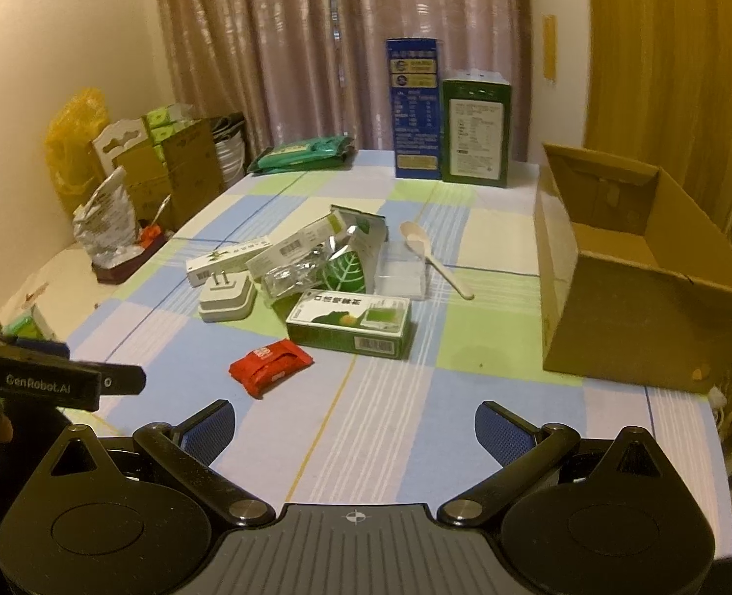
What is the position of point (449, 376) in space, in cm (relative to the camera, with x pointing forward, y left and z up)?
(32.3, -7.6, -7.1)

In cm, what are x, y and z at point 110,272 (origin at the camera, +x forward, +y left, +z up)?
(99.0, 82.9, 9.2)

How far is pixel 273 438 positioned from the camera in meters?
0.282

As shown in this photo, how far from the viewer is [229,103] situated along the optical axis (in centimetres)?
165.6

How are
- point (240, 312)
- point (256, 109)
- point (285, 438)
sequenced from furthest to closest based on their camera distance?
point (256, 109)
point (240, 312)
point (285, 438)

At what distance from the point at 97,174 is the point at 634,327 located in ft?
5.731

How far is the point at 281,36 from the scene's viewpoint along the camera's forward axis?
1.361 metres

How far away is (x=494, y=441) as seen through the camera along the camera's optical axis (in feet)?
0.367

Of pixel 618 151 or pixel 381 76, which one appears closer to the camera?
pixel 618 151

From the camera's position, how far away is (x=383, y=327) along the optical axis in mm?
337

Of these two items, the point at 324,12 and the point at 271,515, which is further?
the point at 324,12

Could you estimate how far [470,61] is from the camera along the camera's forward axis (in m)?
1.271

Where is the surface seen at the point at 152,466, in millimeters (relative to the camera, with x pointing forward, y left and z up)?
(68, 49, -39)

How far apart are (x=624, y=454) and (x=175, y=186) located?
1.428 metres

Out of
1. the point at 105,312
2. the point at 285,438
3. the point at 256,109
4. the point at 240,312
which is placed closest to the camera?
the point at 285,438

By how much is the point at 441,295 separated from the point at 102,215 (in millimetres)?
1202

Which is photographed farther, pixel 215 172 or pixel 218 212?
pixel 215 172

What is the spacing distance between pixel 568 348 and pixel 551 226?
14.1 centimetres

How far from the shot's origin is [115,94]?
1372 mm

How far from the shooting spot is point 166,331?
398mm

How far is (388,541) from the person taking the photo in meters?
0.048

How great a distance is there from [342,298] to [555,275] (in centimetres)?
21.3

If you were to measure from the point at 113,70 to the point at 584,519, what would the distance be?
221.1 centimetres
